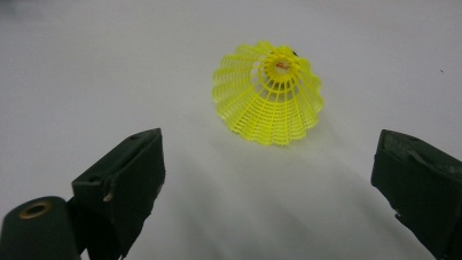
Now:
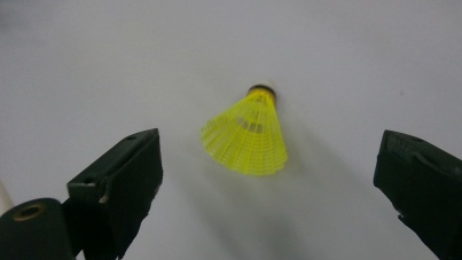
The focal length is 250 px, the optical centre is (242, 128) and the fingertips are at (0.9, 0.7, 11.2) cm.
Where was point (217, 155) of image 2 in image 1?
[230, 120]
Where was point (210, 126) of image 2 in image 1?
[223, 87]
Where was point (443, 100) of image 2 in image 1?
out of view
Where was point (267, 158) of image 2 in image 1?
[287, 127]
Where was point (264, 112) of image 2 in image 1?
[286, 79]
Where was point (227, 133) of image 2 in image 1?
[243, 97]
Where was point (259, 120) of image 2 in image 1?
[281, 88]
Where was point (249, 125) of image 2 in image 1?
[269, 93]
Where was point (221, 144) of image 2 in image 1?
[236, 109]
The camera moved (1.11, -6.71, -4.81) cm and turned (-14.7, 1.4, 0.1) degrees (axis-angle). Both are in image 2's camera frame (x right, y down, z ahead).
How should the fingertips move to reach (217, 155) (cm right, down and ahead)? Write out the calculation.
In image 1: (230, 120)
Lens distortion: small
With the camera's turn undone = (230, 120) rotated by (14.7, -1.4, -0.1) degrees = (223, 54)
Shift in y = 54 − 155 = -101 px
Pixels from centre = 54 − 128 = -74 px
Depth = (focal length × move down − pixels from centre × move ahead) ÷ shift = (250 × (-6.71) − (-74) × (-4.81)) ÷ (-101) = (-1677.5 − 355.94) ÷ (-101) = -2033.44 ÷ (-101) = 20.1 cm
Right of the camera = (x − centre x) × depth ÷ focal length = (217 − 242) × 20.1 ÷ 250 = -2.0 cm
Down from the camera = (y − centre y) × depth ÷ focal length = (155 − 128) × 20.1 ÷ 250 = 2.2 cm
Offset = (right, down, depth) − fingertips = (-2.0, 2.2, 20.1) − (0.9, 0.7, 11.2) = (-2.9, 1.5, 8.9) cm
Between the fingers? no
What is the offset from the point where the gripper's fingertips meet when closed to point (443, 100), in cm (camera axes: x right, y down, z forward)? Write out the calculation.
In image 1: out of view, so can't triangulate
Depth by eye ≈ 23.8 cm
Right of the camera ≈ 19.3 cm
Down from the camera ≈ -2.7 cm
Offset = (right, down, depth) − fingertips = (19.3, -2.7, 23.8) − (0.9, 0.7, 11.2) = (18.4, -3.4, 12.6) cm
Between the fingers? no
